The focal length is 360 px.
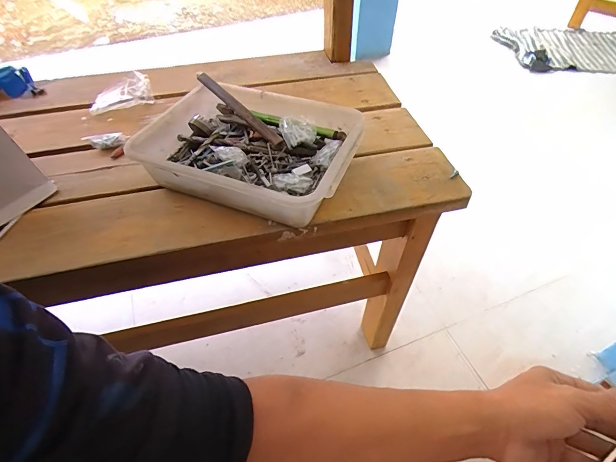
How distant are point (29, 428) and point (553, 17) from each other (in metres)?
2.313

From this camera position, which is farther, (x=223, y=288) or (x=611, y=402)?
(x=223, y=288)

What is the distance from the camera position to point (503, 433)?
30.3 cm

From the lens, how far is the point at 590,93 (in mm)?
1323

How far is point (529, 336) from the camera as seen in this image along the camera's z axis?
720mm

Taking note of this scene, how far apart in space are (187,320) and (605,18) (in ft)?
7.042

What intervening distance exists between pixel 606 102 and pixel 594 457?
1.412 m

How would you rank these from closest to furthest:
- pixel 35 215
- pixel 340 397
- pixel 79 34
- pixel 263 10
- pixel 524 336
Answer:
1. pixel 340 397
2. pixel 35 215
3. pixel 524 336
4. pixel 79 34
5. pixel 263 10

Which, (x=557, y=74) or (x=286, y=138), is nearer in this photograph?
(x=286, y=138)

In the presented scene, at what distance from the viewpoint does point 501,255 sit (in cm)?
84.2

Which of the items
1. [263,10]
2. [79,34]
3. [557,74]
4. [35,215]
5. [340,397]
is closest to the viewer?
[340,397]

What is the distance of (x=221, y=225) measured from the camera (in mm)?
369

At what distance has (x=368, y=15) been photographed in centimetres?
137.9

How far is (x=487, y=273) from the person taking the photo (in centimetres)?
82.0

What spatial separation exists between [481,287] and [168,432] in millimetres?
751

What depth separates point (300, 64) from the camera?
596mm

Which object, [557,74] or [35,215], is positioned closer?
[35,215]

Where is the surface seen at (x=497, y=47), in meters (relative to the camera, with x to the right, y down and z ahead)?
(0.818, -0.792, 1.553)

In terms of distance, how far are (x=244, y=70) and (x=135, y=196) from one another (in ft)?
1.005

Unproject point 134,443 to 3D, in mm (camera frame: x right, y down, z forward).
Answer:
(-98, 120, 203)

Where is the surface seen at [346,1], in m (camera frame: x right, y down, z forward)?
(0.059, -0.349, 0.546)

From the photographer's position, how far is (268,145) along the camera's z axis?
409 millimetres

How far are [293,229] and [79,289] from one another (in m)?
0.233
